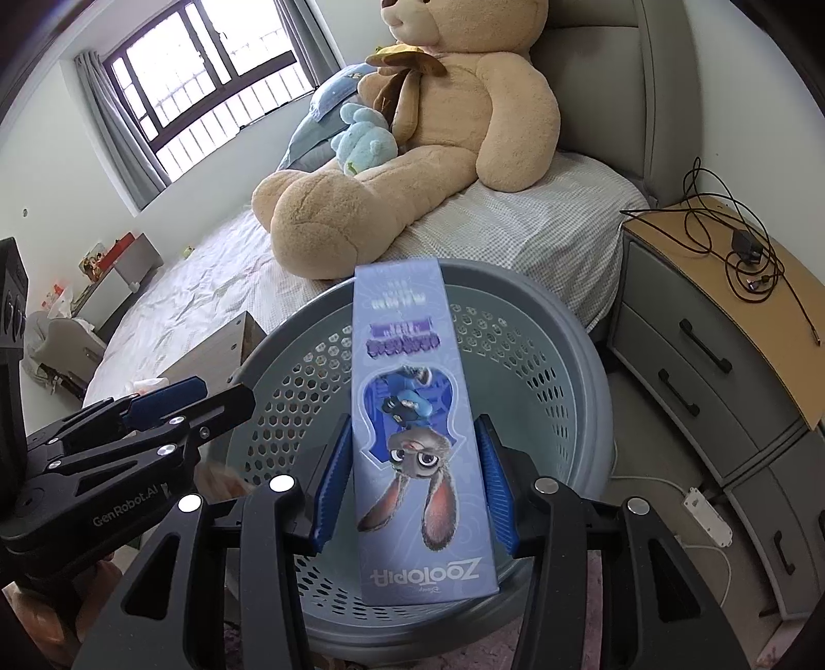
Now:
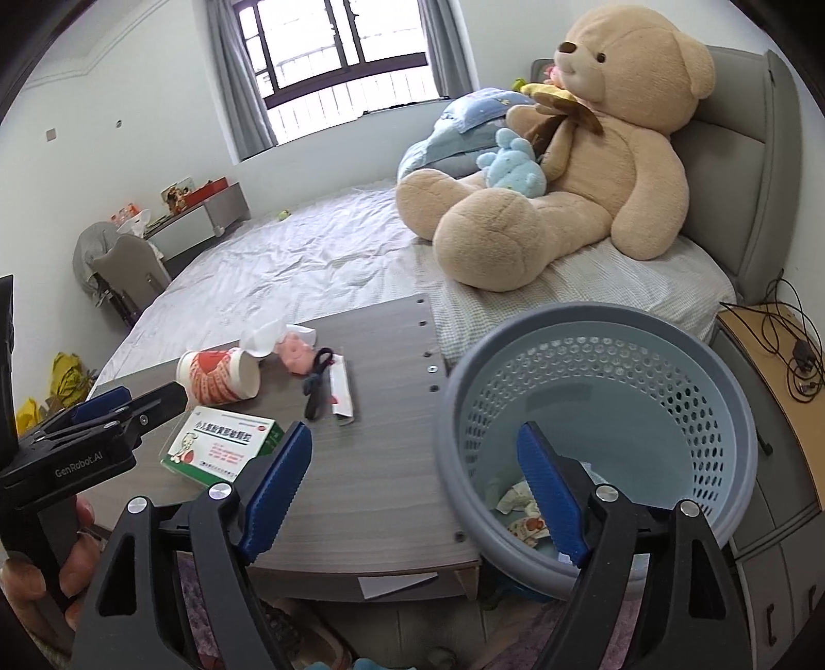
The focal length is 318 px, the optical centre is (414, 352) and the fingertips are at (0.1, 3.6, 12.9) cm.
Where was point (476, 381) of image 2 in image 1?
[257, 397]
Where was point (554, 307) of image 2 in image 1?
[344, 286]
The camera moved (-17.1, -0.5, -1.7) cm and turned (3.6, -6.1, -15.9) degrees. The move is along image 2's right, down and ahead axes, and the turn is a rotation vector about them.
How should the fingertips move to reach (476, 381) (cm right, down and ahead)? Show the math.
In image 1: (257, 397)
Lens distortion: too large to triangulate
Depth ≈ 26.6 cm
Right of the camera = (x - centre x) * depth / focal length = (476 - 414) * 26.6 / 318 = 5.2 cm
Down from the camera = (y - centre y) * depth / focal length = (381 - 352) * 26.6 / 318 = 2.4 cm
Offset = (right, down, depth) - fingertips = (5.2, 2.4, 26.6) - (0.1, 3.6, 12.9) = (5.1, -1.2, 13.7) cm
Is that point where the fingertips would close? no
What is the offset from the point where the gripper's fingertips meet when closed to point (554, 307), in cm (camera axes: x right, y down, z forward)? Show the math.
In image 1: (344, 286)
Lens distortion: too large to triangulate
Depth ≈ 28.7 cm
Right of the camera ≈ 13.7 cm
Down from the camera ≈ -4.3 cm
Offset = (right, down, depth) - fingertips = (13.7, -4.3, 28.7) - (0.1, 3.6, 12.9) = (13.6, -7.9, 15.8) cm
Is that point where the fingertips would close? no
